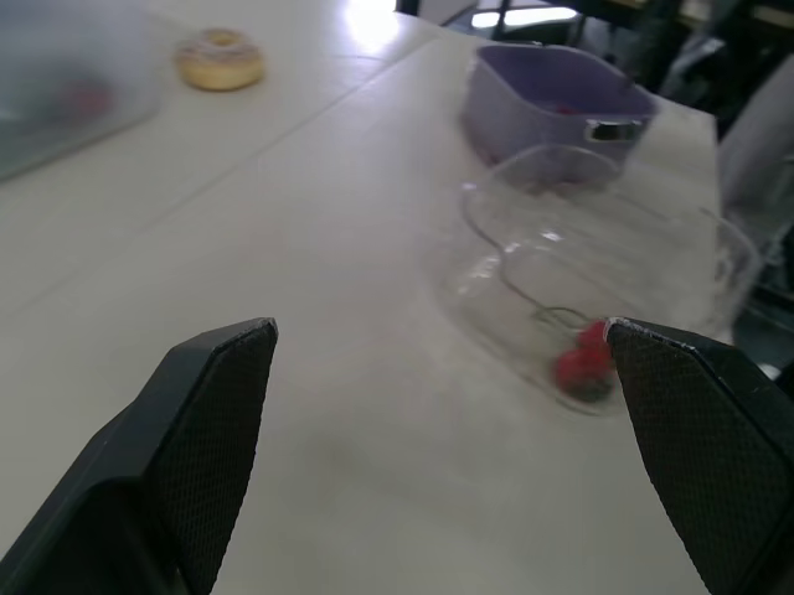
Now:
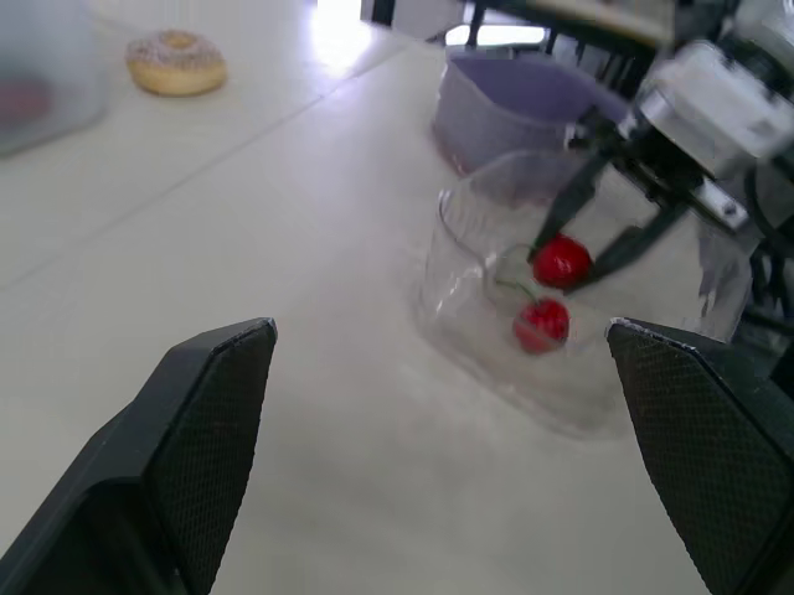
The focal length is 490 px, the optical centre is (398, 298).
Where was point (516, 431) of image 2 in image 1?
[531, 406]
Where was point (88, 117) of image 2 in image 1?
[141, 113]
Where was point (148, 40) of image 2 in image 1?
[194, 40]
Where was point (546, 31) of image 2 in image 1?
[576, 11]
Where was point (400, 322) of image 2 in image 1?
[425, 305]
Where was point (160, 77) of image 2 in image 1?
[204, 74]
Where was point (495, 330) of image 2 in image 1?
[515, 313]
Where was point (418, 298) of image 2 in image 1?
[443, 282]
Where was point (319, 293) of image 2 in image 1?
[352, 277]
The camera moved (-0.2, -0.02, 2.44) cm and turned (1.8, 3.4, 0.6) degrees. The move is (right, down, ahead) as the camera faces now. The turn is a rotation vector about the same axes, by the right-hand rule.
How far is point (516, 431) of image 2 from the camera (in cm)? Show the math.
Same point in image 1: (531, 406)
Lens distortion: small
Without the rotation = (531, 406) rotated by (-1.8, -3.4, -0.6) degrees = (502, 419)
Shift in x = 502 - 516 = -14 px
Pixels from centre = 502 - 398 = 104 px
Depth = (focal length * move right - pixels from centre * move ahead) / shift = (490 * (-0.2) - 104 * 2.44) / (-14) = (-98 - 253.76) / (-14) = -351.76 / (-14) = 25.1 cm
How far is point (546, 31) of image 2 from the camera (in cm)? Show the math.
Same point in image 1: (576, 11)
Lens distortion: small
Without the rotation = (576, 11) rotated by (-1.8, -3.4, -0.6) degrees = (538, 35)
Shift in x = 538 - 546 = -8 px, too small to triangulate
Depth ~ 116.4 cm
